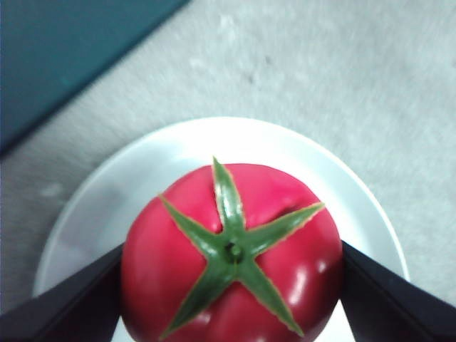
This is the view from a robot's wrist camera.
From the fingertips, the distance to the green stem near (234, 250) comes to 0.024 m.
